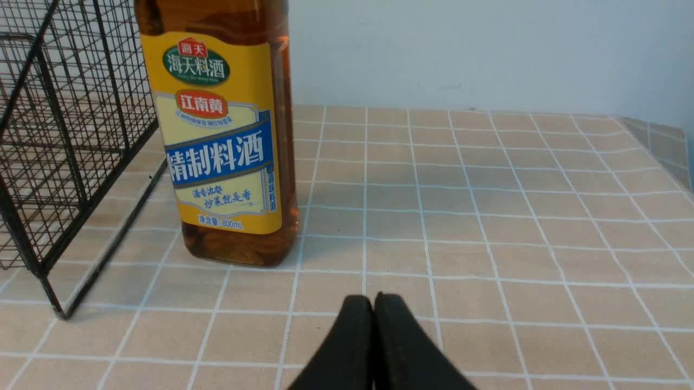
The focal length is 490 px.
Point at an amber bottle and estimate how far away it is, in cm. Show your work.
Location: (217, 135)
Edge pixels: (162, 135), (292, 129)
Span in the image = sqrt((292 - 162)^2 + (135 - 129)^2) = 130 px
True span ≈ 7.5 cm
Depth = focal length * true span / span in the image = 490 * 7.5 / 130 = 28.3 cm
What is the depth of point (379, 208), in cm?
41.8
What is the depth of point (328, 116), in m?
0.556
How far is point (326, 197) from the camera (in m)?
0.428
